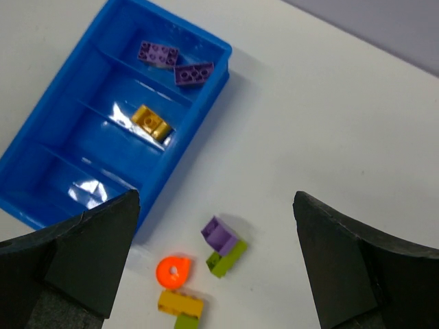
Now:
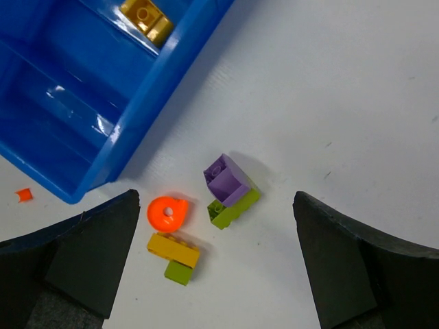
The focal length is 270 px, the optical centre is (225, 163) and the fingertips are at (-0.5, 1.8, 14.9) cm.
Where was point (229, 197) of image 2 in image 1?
[223, 248]
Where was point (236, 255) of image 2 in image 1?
[233, 302]
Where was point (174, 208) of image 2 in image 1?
[178, 266]
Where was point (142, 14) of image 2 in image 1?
[147, 121]
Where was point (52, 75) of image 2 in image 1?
[77, 165]
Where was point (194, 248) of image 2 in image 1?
[198, 300]
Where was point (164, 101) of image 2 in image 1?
[166, 181]
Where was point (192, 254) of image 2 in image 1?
[197, 305]
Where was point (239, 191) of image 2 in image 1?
[230, 242]
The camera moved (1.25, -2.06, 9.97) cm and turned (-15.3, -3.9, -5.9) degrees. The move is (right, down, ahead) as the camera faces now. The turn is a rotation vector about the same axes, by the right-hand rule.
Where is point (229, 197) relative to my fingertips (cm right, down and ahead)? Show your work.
In image 1: (223, 248)
Lens distortion: small
Corrected for the turn = (223, 248) rotated by (15.3, 3.9, 5.9) degrees = (236, 174)
Parallax in y = 174 - 197 = -23 px
Pixels from centre = 174 - 163 = 11 px
Depth = (focal length * move down - pixels from centre * move ahead) / parallax = (270 * (-2.06) - 11 * 9.97) / (-23) = (-556.2 - 109.67) / (-23) = -665.87 / (-23) = 29.0 cm
Right of the camera = (x - centre x) * depth / focal length = (229 - 225) * 29.0 / 270 = 0.4 cm
Down from the camera = (y - centre y) * depth / focal length = (197 - 163) * 29.0 / 270 = 3.7 cm
Offset = (right, down, depth) - fingertips = (0.4, 3.7, 29.0) - (-0.5, 1.8, 14.9) = (0.9, 1.9, 14.1) cm
Between the fingers? no
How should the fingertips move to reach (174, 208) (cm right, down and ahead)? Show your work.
In image 1: (178, 266)
Lens distortion: small
Corrected for the turn = (178, 266) rotated by (15.3, 3.9, 5.9) degrees = (193, 185)
Parallax in y = 185 - 208 = -23 px
Pixels from centre = 185 - 163 = 22 px
Depth = (focal length * move down - pixels from centre * move ahead) / parallax = (270 * (-2.06) - 22 * 9.97) / (-23) = (-556.2 - 219.34) / (-23) = -775.54 / (-23) = 33.7 cm
Right of the camera = (x - centre x) * depth / focal length = (174 - 225) * 33.7 / 270 = -6.4 cm
Down from the camera = (y - centre y) * depth / focal length = (208 - 163) * 33.7 / 270 = 5.6 cm
Offset = (right, down, depth) - fingertips = (-6.4, 5.6, 33.7) - (-0.5, 1.8, 14.9) = (-5.9, 3.8, 18.8) cm
Between the fingers? no
